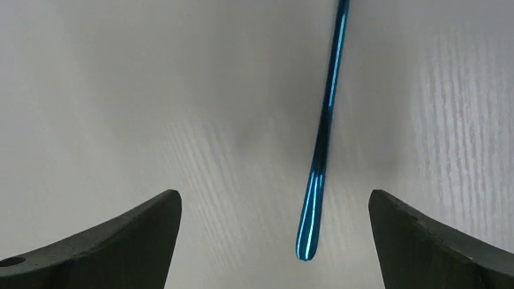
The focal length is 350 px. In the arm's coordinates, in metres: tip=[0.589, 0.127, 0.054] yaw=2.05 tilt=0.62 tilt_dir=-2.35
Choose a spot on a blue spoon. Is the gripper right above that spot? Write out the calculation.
Blue spoon: pixel (331, 85)
Going straight down, the gripper lands at: (286, 174)
Gap right in the picture: about 0.021 m
Gap up in the picture: about 0.044 m
Picture right, in the arm's axes = (cos(yaw), sin(yaw)) = (cos(2.05), sin(2.05)) = (-0.461, 0.887)
Picture up, in the arm's axes = (-sin(yaw), cos(yaw)) = (-0.887, -0.461)
Move = gap right * picture right + gap up * picture up = 0.021 * (-0.461, 0.887) + 0.044 * (-0.887, -0.461) = (-0.049, -0.002) m
Goal = tip + move = (0.589, 0.127) + (-0.049, -0.002) = (0.540, 0.125) m
Length of the move = sqrt((-0.049)^2 + (-0.002)^2) = 0.049 m
Lined up (within 0.02 m)? 0.049 >= 0.02, so no
